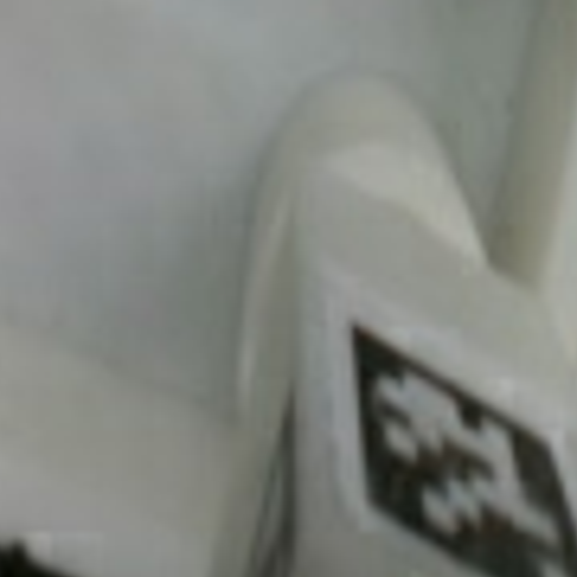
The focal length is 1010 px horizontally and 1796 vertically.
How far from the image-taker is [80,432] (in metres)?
0.142

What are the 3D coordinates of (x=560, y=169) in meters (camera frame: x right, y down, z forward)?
(0.034, -0.008, 0.125)

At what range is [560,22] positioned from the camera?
133 millimetres

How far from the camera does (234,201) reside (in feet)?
0.495

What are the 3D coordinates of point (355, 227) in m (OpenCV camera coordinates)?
(0.007, -0.004, 0.107)

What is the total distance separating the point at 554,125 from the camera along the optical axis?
130mm

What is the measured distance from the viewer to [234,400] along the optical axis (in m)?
0.156

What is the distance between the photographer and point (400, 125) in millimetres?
136

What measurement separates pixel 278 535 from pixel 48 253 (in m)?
0.083

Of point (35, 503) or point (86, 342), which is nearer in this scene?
point (35, 503)

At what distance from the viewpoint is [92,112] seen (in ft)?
0.486

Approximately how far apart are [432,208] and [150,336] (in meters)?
0.050

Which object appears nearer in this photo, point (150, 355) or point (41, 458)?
point (41, 458)

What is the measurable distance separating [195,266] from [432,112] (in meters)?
0.038

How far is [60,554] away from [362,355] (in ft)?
0.190

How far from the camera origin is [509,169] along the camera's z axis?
0.147 meters

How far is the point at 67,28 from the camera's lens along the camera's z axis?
0.146 meters

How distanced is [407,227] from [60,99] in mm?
59

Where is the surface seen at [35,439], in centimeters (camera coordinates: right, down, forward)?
(-3.3, 1.1, 13.7)

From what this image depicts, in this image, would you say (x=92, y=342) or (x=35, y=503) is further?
(x=92, y=342)

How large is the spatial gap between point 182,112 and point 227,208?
0.010 metres
